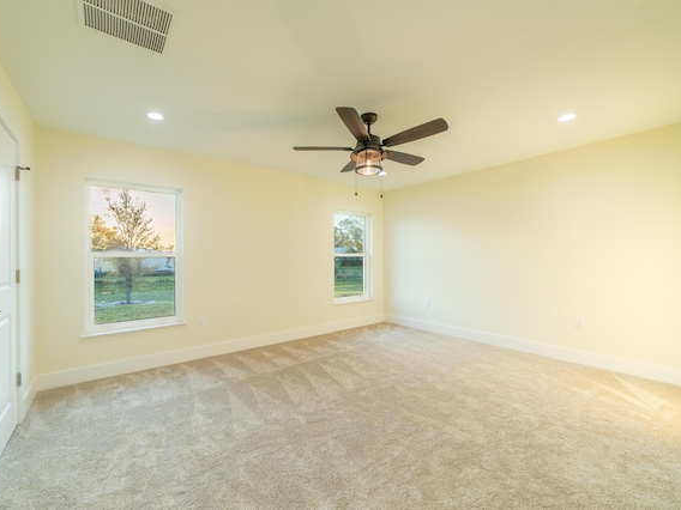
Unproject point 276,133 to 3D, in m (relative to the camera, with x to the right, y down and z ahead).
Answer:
(-0.65, -1.22, 3.02)

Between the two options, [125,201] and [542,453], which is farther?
[125,201]

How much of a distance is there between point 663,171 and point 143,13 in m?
4.50

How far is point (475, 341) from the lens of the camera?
14.7ft

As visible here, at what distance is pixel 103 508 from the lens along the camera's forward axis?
1.46 metres

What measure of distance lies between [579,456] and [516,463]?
0.44 m

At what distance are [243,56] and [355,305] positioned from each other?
4.19 m

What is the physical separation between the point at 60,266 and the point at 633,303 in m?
5.80

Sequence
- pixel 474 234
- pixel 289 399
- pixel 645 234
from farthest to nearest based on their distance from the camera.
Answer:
pixel 474 234 → pixel 645 234 → pixel 289 399

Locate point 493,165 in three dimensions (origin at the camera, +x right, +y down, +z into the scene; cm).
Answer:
(208, -123, 430)

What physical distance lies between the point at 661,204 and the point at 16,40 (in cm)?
530

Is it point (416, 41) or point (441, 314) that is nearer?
point (416, 41)

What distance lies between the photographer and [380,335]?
15.6ft

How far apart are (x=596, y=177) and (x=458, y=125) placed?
6.10 feet

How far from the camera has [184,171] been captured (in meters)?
3.57

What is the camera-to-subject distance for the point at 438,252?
500 cm

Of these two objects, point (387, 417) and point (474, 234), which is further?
point (474, 234)

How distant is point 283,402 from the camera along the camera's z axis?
2.57 m

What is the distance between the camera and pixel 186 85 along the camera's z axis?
217cm

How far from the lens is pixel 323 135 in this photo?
3078mm

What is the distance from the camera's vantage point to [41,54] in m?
1.80

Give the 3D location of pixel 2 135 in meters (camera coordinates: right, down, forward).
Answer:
(-2.22, -0.78, 1.91)

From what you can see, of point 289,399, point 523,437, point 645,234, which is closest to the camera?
point 523,437
